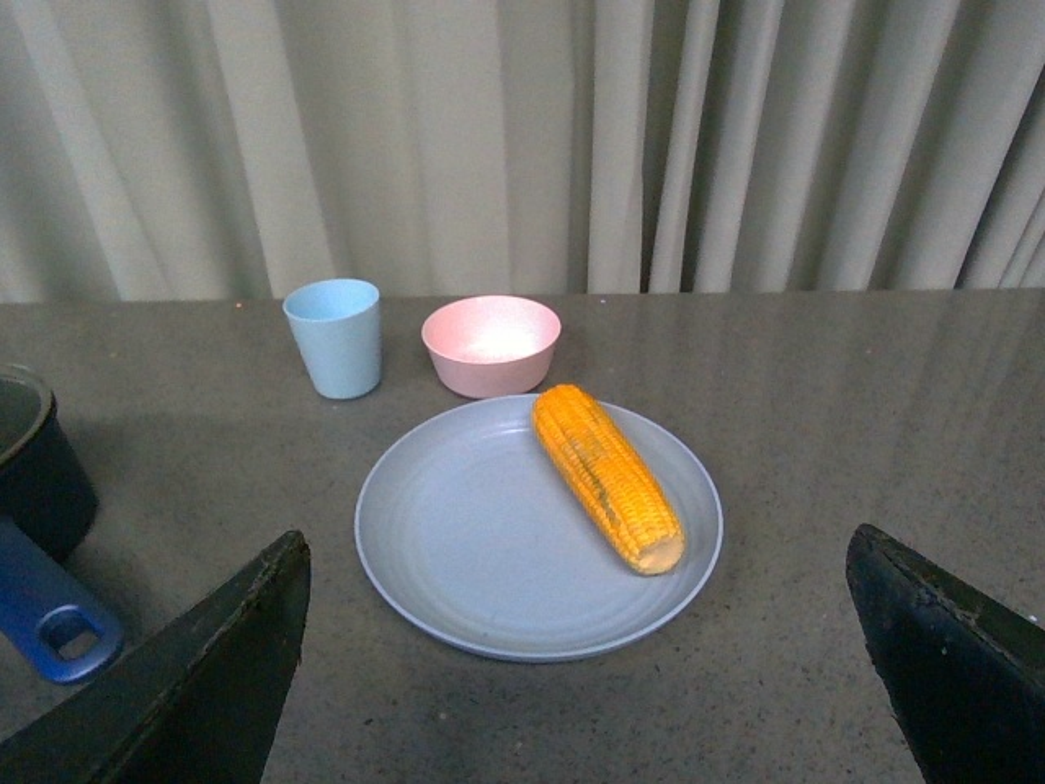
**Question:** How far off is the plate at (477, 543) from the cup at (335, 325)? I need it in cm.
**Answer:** about 20.8 centimeters

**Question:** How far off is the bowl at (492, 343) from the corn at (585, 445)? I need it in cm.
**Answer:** about 21.7 centimeters

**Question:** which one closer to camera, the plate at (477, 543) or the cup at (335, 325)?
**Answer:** the plate

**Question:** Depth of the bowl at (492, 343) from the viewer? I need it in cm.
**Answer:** about 60.8 centimeters

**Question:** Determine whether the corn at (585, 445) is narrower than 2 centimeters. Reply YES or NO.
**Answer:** NO

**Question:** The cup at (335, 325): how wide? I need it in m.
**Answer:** about 0.065 meters

